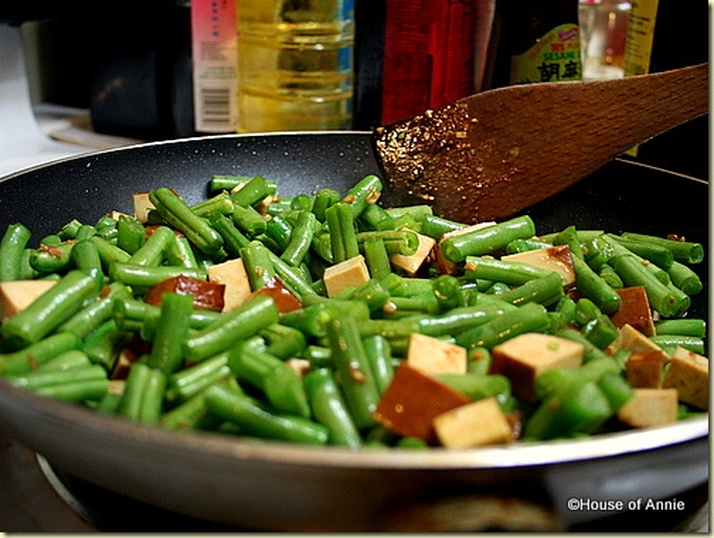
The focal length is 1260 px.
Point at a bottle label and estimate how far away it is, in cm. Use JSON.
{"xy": [550, 58], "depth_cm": 69.1}
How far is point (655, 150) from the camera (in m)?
0.683
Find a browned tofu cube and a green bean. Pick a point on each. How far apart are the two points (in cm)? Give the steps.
Browned tofu cube: pixel (415, 404), depth ≈ 38.9 cm
Green bean: pixel (262, 418), depth ≈ 38.5 cm
Gap in the image plane ≈ 4.7 cm
Depth gap = 38.9 - 38.5 = 0.4 cm
Straight-line distance = √(gap in the image plane² + depth gap²) = √(4.7² + 0.4²) = 4.7 cm
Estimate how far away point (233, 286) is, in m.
0.499
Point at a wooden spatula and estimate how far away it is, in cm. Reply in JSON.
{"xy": [530, 140], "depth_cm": 58.4}
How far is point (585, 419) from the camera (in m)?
0.386
